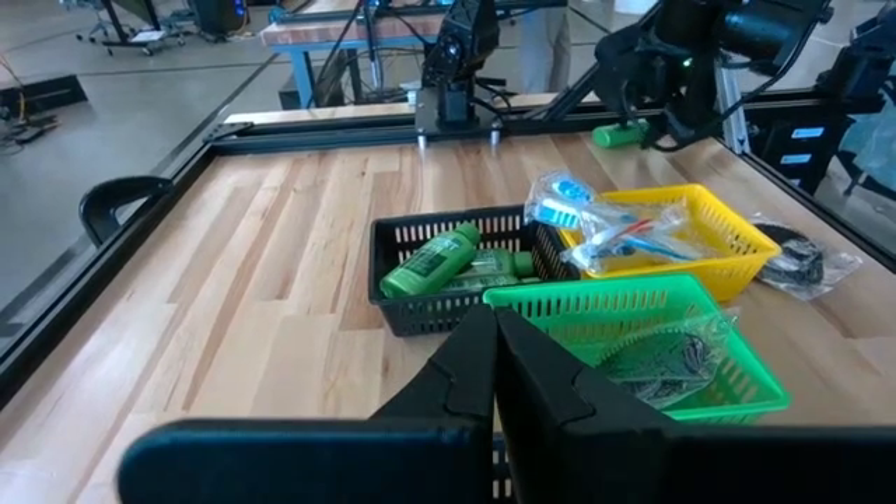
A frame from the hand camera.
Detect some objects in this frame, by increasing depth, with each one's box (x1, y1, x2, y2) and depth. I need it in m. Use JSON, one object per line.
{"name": "clear plastic package", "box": [598, 312, 736, 409], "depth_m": 0.270}
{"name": "clear plastic package", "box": [561, 202, 713, 274], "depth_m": 0.336}
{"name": "green plastic basket", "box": [484, 274, 790, 424], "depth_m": 0.339}
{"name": "green bottle", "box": [379, 223, 480, 298], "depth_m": 0.368}
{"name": "yellow plastic basket", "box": [560, 185, 781, 302], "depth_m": 0.370}
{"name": "clear plastic package", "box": [524, 171, 596, 230], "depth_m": 0.371}
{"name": "green bottle", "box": [441, 274, 519, 293], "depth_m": 0.374}
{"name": "clear plastic package", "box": [750, 214, 862, 301], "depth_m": 0.395}
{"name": "green bottle", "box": [458, 249, 535, 277], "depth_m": 0.399}
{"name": "black plastic basket", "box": [368, 206, 580, 336], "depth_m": 0.417}
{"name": "black chair", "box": [78, 176, 172, 246], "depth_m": 0.515}
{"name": "black chair", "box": [836, 151, 896, 202], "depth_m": 2.231}

